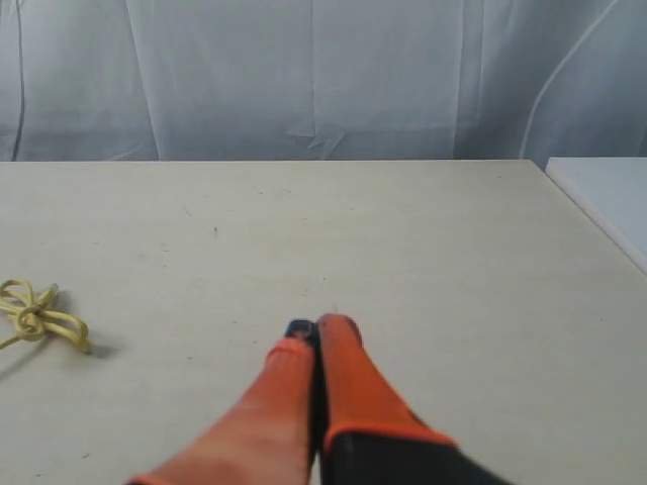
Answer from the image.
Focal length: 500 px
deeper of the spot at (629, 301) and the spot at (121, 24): the spot at (121, 24)
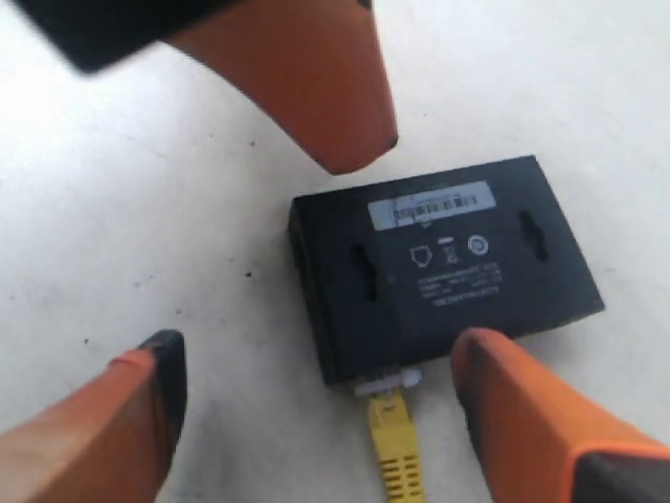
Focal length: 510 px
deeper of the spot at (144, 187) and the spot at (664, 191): the spot at (664, 191)
